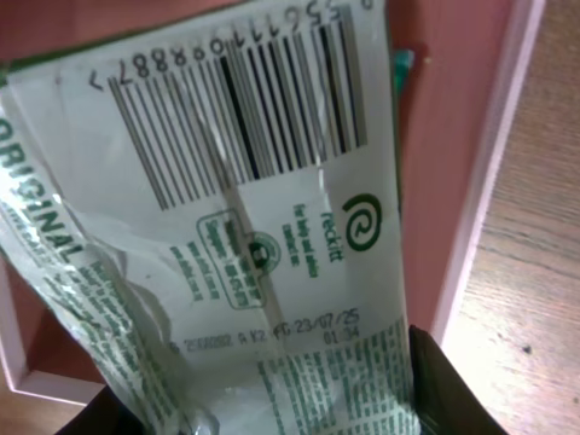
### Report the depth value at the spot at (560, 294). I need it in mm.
Maybe 243 millimeters.

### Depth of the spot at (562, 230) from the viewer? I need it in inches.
It's 9.0 inches away.

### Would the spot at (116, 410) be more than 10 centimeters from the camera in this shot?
no

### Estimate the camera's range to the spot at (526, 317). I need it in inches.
Roughly 9.9 inches from the viewpoint.

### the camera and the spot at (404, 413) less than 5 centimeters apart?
no

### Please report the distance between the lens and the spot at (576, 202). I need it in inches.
That's 8.8 inches.

